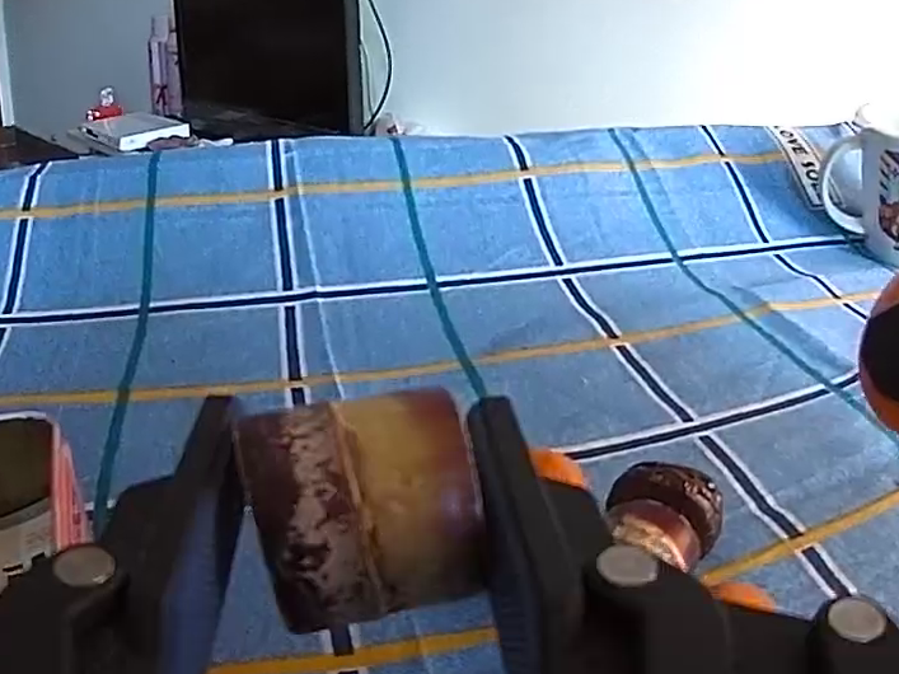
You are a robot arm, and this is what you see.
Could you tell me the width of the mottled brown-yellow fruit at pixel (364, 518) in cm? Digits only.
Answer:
3
